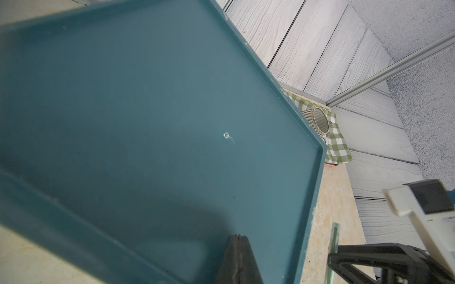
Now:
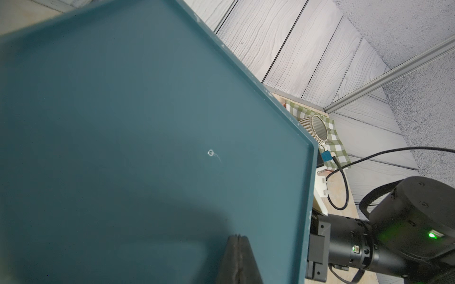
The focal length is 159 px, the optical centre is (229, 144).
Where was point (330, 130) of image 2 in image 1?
[332, 124]
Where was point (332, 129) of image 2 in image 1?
[334, 123]
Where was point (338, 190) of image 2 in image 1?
[337, 183]
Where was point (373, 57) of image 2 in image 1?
[377, 49]
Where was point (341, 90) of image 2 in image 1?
[344, 83]
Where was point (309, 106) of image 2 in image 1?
[311, 99]
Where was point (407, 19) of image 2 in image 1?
[413, 9]
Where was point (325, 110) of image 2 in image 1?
[327, 103]
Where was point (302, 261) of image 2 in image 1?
moved
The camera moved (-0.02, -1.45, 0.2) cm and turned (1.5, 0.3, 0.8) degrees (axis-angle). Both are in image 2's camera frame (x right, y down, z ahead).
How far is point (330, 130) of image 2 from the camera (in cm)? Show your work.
In image 1: (332, 124)
Lens distortion: small
Corrected for the turn = (332, 124) rotated by (-1.5, -0.3, -0.8) degrees = (330, 127)
Parallax in y = 127 - 130 = -3 px, too small to triangulate
Depth by eye ≈ 70.9 cm
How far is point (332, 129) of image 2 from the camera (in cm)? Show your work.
In image 1: (334, 123)
Lens distortion: small
Corrected for the turn = (334, 123) rotated by (-1.5, -0.3, -0.8) degrees = (332, 126)
Parallax in y = 126 - 129 = -3 px, too small to triangulate
Depth by eye ≈ 73.3 cm
